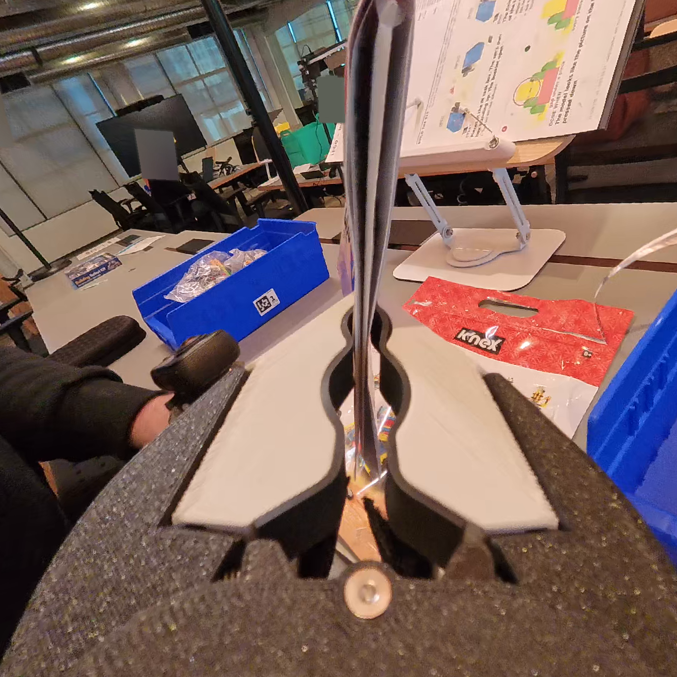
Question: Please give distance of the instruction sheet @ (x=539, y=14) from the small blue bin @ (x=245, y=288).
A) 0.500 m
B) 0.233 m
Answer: A)

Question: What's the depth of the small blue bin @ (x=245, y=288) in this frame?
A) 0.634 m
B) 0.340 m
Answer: A)

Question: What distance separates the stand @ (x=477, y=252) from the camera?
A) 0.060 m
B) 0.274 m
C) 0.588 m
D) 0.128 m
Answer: C)

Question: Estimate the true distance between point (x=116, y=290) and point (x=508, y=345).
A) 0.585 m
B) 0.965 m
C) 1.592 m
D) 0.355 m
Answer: C)

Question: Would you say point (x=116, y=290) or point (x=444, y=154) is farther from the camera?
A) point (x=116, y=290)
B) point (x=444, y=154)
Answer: A)

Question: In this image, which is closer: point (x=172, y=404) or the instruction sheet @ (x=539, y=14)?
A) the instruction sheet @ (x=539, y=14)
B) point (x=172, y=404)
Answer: B)

